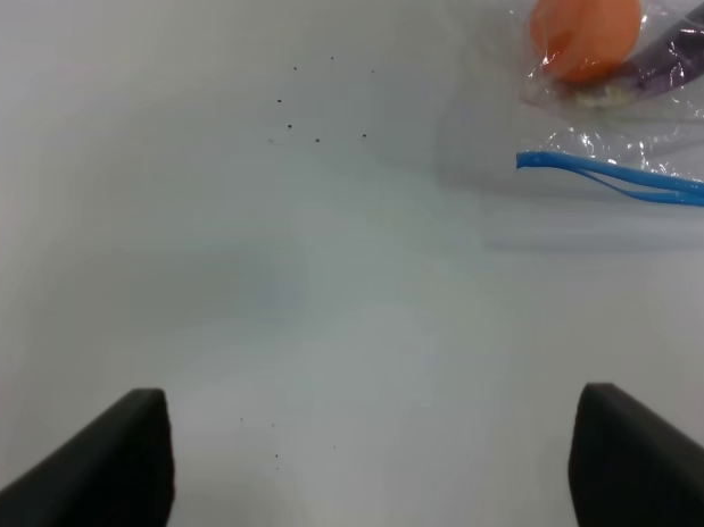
farther from lens, point x=565, y=440 or the zipper strip at x=620, y=178 = zipper strip at x=620, y=178
point x=92, y=511-point x=367, y=391 closer to camera = point x=92, y=511
point x=514, y=466 depth from viewpoint (cm) = 32.0
point x=359, y=482 vs point x=209, y=150 nearer camera = point x=359, y=482
distance camera to point x=110, y=119 (cm) = 42.0
straight-line distance point x=565, y=440 to the zipper strip at x=620, y=178 (cm) = 16.8
